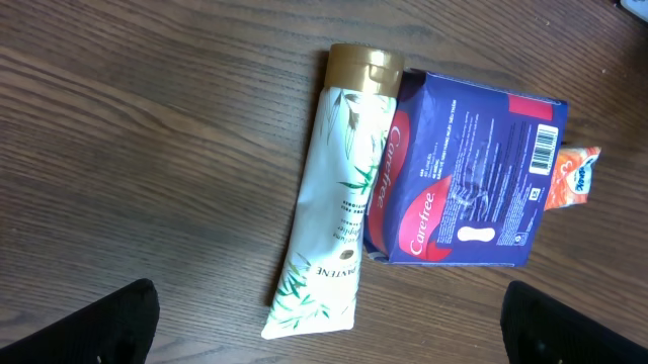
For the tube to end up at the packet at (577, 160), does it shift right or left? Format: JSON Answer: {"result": "right"}
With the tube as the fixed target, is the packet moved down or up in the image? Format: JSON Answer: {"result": "down"}
